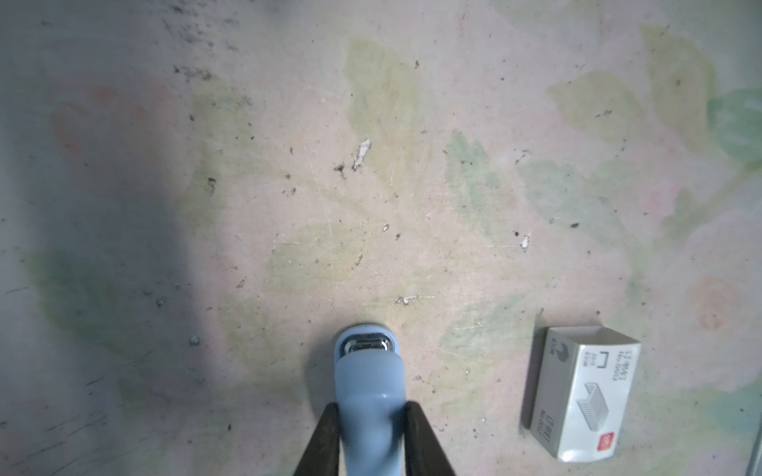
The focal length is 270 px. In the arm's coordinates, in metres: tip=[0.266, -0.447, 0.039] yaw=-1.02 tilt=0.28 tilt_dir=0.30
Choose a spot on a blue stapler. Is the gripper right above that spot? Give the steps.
Blue stapler: at (367, 371)
Where the gripper would land: (368, 414)
Offset right in the image ≈ 0.000 m
Offset up in the image ≈ 0.017 m
Image right, in the arm's axes = (cos(yaw), sin(yaw)) = (cos(-1.02), sin(-1.02)) = (0.523, -0.852)
Image up, in the arm's axes = (-sin(yaw), cos(yaw)) = (0.852, 0.523)
Move = offset right × image right + offset up × image up = 0.000 × (0.523, -0.852) + 0.017 × (0.852, 0.523) = (0.014, 0.009) m
Target = tip + move = (0.266, -0.447) + (0.014, 0.009) = (0.280, -0.438) m
Length of the move = √(0.014² + 0.009²) = 0.017 m
Lined up (within 0.02 m)? 0.017 < 0.02, so yes
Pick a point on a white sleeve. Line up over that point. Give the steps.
White sleeve: at (585, 396)
Where the gripper would land: (368, 414)
Offset right in the image ≈ 0.096 m
Offset up in the image ≈ -0.008 m (measured parallel to the ground, though from here the point appears above the landing spot)
Image right, in the arm's axes = (cos(yaw), sin(yaw)) = (cos(-1.02), sin(-1.02)) = (0.523, -0.852)
Image up, in the arm's axes = (-sin(yaw), cos(yaw)) = (0.852, 0.523)
Move = offset right × image right + offset up × image up = 0.096 × (0.523, -0.852) + (-0.008) × (0.852, 0.523) = (0.043, -0.086) m
Target = tip + move = (0.266, -0.447) + (0.043, -0.086) = (0.309, -0.533) m
Length of the move = √(0.043² + (-0.086)²) = 0.096 m
Lined up to begin with (within 0.02 m)? 0.096 ≥ 0.02, so no
